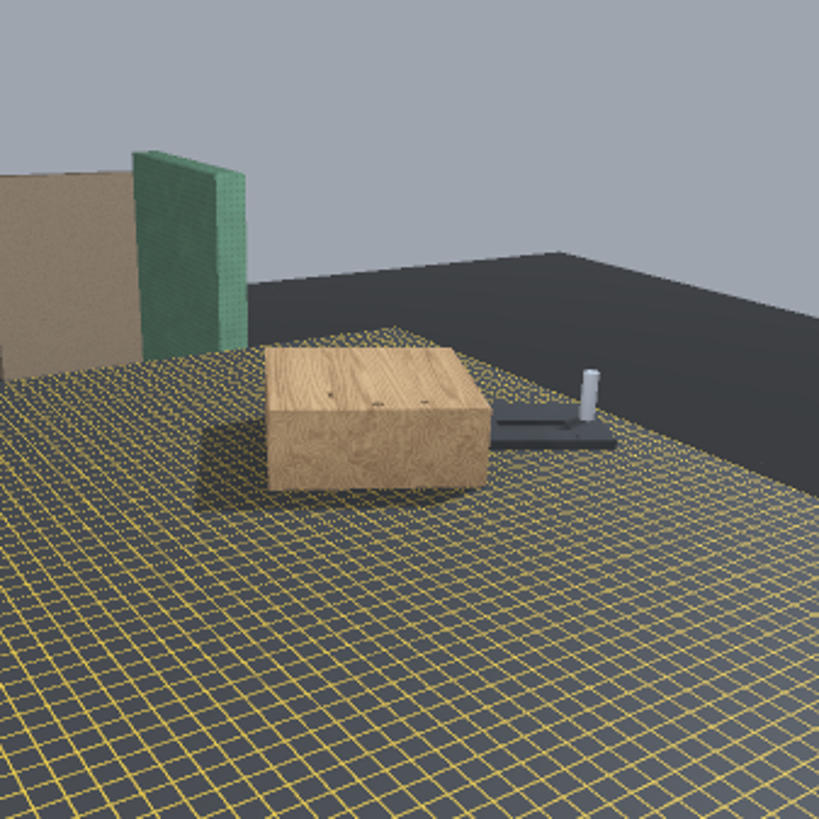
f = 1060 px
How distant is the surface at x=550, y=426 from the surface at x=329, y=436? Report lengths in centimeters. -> 27
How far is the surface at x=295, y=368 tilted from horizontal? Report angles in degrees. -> 0
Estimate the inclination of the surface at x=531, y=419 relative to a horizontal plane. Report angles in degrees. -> 1
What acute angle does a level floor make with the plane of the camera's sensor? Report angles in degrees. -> 71
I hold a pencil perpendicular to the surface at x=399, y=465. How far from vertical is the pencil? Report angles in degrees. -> 90
